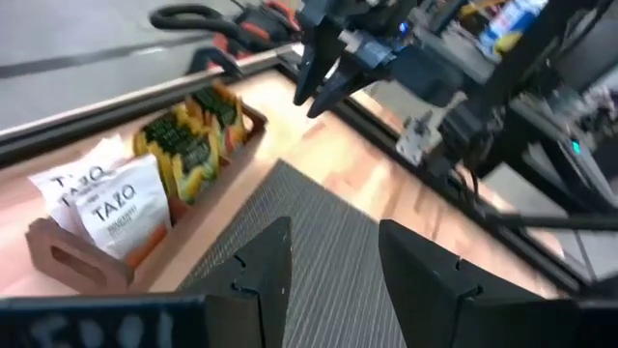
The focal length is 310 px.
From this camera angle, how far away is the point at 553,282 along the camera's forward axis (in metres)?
0.574

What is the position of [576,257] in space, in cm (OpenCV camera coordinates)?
(56.0, 17.0, 65.3)

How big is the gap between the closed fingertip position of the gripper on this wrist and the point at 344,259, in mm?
286

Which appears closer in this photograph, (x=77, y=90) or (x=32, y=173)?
(x=32, y=173)

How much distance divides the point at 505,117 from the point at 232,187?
30.15 inches

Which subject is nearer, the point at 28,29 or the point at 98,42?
the point at 28,29

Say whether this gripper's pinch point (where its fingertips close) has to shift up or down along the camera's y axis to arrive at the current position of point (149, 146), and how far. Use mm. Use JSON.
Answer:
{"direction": "up", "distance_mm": 45}

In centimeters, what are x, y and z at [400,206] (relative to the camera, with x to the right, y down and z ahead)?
(14.4, 4.8, 50.9)

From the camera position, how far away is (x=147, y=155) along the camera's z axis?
0.248 metres

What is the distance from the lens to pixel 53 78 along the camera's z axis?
147.8 centimetres

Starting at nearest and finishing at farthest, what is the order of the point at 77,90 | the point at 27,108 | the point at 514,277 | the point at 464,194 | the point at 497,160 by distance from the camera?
the point at 514,277, the point at 464,194, the point at 497,160, the point at 27,108, the point at 77,90

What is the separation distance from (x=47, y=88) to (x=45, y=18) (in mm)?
605

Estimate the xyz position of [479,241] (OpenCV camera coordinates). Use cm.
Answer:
(29.8, 11.4, 55.2)

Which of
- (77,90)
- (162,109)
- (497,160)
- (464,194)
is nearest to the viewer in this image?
(162,109)

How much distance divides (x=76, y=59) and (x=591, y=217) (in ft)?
7.053

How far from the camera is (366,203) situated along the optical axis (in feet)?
1.556

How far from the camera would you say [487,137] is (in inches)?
20.38

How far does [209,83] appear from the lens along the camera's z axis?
46.5cm

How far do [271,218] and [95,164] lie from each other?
0.196 m

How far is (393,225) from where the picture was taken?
0.100m

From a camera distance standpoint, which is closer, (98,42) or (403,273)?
(403,273)

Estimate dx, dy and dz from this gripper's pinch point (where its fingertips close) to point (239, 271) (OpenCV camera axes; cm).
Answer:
(-2.6, 0.1, -4.2)

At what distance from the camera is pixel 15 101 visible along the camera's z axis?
130.9cm

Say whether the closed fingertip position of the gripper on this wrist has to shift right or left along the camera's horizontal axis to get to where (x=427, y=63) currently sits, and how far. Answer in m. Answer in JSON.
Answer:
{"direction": "right", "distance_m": 0.073}

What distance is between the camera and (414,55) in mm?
228

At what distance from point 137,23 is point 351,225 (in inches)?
92.62

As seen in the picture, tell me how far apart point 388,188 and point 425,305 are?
0.465m
